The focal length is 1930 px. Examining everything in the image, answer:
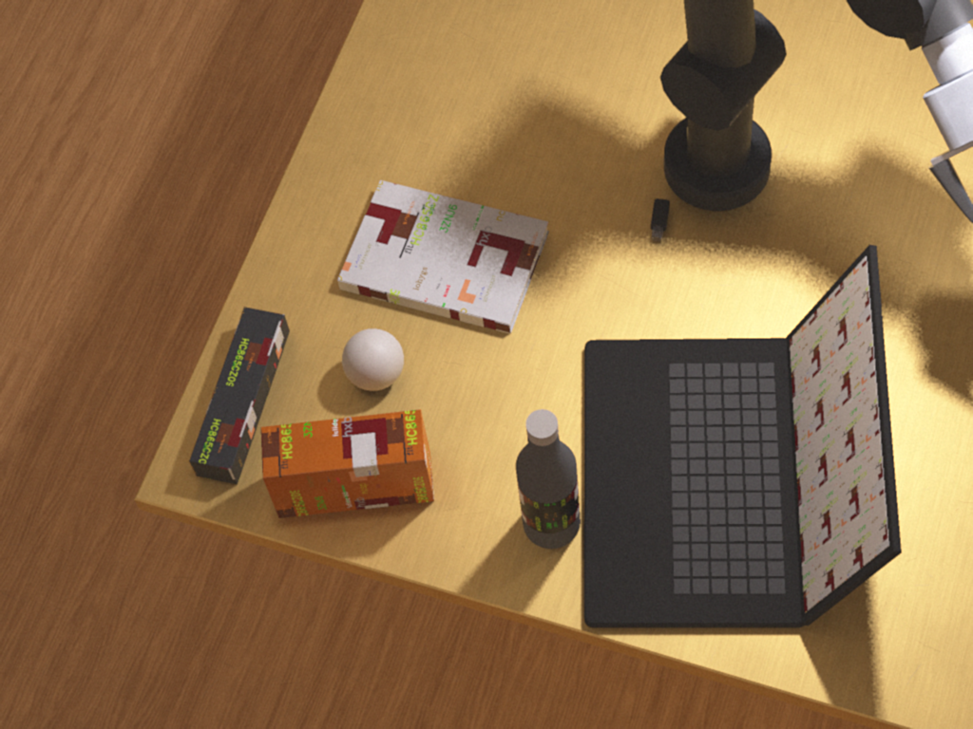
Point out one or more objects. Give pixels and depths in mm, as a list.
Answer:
- box (239, 396): 2061 mm
- plug (659, 218): 2161 mm

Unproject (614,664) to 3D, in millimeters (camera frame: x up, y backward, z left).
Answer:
(-420, -2705, -179)

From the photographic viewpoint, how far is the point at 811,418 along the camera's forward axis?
197.9 centimetres

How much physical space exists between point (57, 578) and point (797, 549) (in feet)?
4.210

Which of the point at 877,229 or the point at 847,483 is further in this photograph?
the point at 877,229

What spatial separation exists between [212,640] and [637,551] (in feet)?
3.215

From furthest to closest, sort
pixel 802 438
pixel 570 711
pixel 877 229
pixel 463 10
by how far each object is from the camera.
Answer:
pixel 570 711 > pixel 463 10 > pixel 877 229 > pixel 802 438

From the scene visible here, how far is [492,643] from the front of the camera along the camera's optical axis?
2733mm

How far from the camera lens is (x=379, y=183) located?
7.217 feet

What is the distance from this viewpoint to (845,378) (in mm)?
1916

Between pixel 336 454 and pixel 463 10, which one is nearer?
pixel 336 454

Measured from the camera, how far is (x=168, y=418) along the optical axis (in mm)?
2938

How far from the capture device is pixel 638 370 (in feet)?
6.802

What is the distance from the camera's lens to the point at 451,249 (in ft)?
7.060

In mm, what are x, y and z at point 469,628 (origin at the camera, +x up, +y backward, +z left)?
(-375, -2745, 24)

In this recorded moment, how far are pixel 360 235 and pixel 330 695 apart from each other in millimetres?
820

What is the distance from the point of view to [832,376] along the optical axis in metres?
1.945

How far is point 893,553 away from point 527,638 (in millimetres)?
1043
